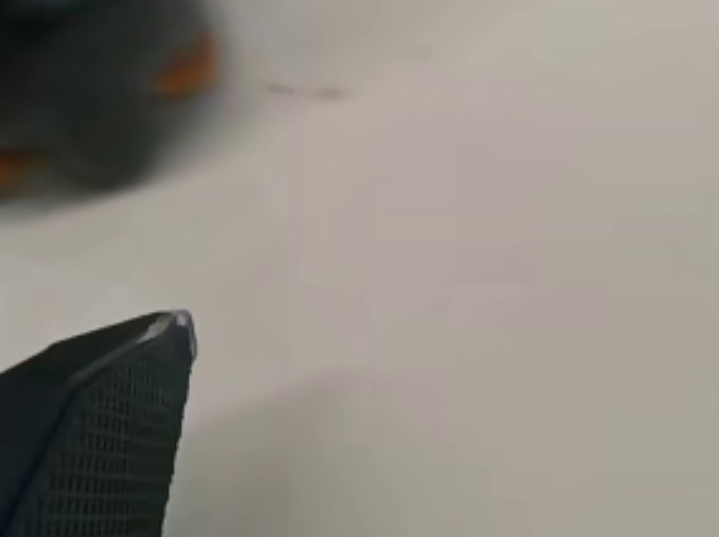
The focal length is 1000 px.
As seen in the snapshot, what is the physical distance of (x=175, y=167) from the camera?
0.152 m

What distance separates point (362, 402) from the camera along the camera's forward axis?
10.8 centimetres

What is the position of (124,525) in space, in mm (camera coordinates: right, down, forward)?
(-19, 21, 83)

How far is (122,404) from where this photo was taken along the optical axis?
0.279 ft

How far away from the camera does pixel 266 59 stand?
0.168m

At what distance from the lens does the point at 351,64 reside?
164mm

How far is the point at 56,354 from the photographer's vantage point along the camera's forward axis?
84 millimetres

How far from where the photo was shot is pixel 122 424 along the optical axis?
84mm

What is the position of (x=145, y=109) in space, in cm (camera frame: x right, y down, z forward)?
(-3.1, -2.4, 15.0)

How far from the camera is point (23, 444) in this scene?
0.071 m

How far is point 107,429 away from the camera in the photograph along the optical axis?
0.265 ft
